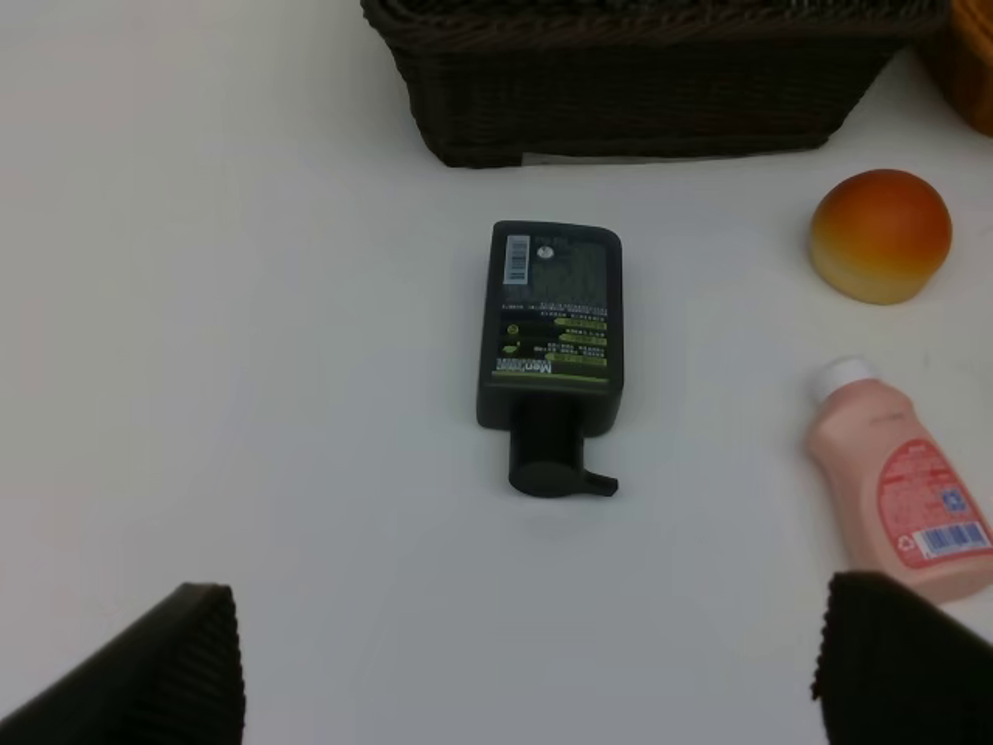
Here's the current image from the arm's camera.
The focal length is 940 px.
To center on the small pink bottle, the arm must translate right.
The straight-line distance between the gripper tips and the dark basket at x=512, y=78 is 39 cm.
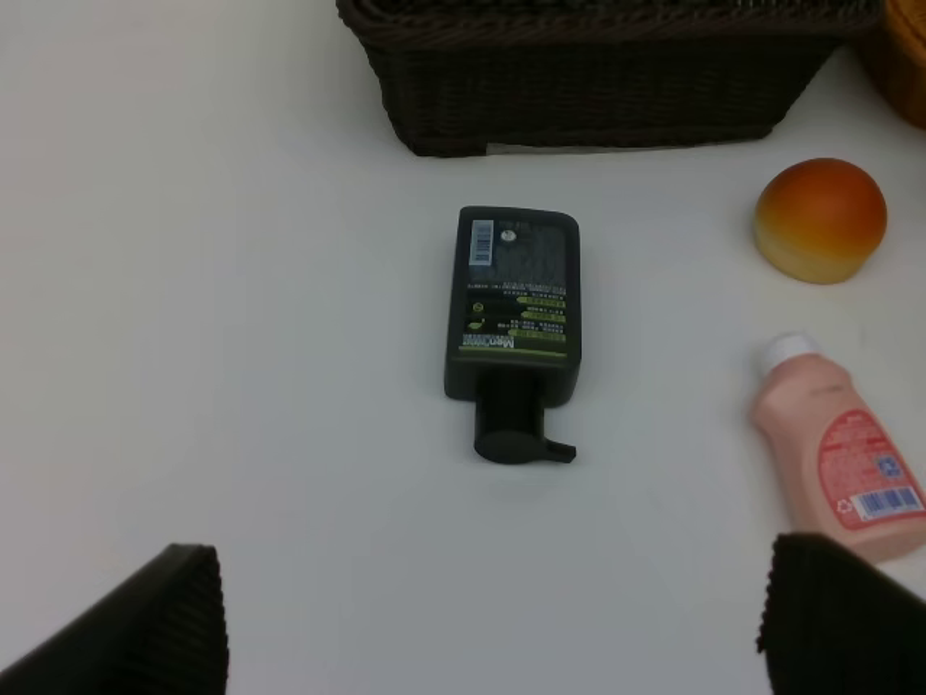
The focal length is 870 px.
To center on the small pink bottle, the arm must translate right.
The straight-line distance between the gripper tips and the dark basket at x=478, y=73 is 39 cm.
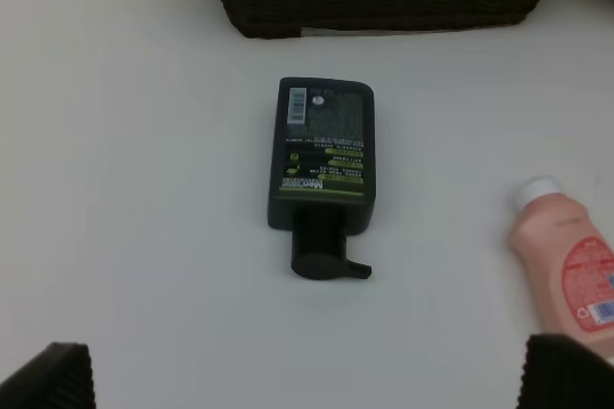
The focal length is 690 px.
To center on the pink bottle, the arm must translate right.
